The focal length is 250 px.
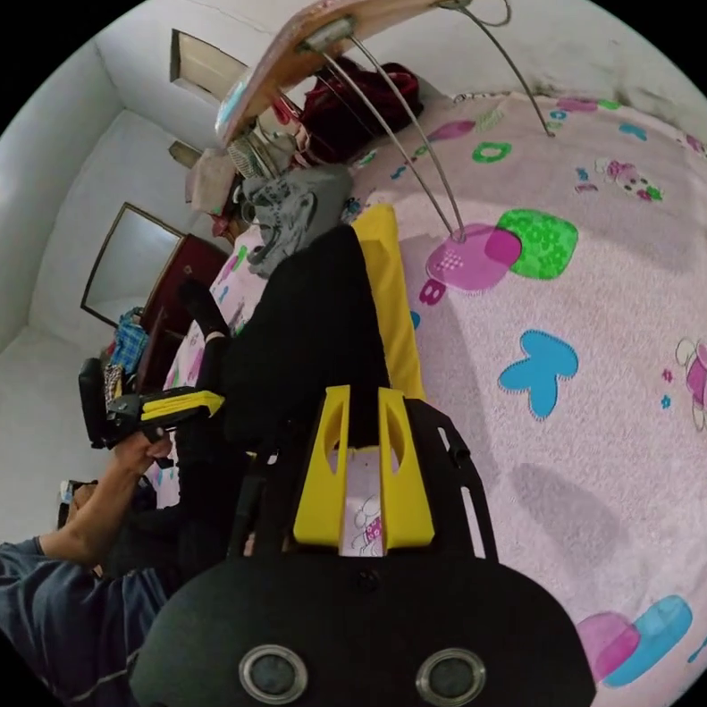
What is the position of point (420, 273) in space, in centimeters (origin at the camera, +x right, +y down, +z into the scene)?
(12.5, -15.3, 45.7)

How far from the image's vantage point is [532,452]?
0.812 ft

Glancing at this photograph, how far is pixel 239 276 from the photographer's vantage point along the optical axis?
107.8 centimetres

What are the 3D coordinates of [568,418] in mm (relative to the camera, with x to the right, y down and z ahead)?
(264, 71, 232)

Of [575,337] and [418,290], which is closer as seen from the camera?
[575,337]

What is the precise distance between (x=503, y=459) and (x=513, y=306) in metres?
0.220

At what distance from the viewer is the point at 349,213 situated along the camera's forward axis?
2.317ft

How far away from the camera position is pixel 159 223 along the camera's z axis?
3.037 meters

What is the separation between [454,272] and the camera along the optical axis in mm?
412

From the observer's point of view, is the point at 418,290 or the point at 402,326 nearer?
the point at 402,326

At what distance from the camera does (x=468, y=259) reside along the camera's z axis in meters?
0.404

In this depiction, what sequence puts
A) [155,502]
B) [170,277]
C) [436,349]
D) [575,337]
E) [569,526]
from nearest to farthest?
[569,526], [575,337], [436,349], [155,502], [170,277]

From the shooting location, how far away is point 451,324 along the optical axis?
0.384 m

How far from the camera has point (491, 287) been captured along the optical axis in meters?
0.360

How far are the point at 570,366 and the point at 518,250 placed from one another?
213 millimetres

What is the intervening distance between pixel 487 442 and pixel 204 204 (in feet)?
11.373

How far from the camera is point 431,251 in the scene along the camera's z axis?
0.461m

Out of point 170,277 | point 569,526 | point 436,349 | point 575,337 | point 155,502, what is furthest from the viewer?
point 170,277

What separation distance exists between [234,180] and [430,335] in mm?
3298

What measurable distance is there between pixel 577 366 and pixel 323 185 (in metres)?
0.733

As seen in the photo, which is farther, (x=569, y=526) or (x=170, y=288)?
(x=170, y=288)

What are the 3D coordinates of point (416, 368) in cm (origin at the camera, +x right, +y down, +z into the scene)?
(7.9, 1.8, 30.6)
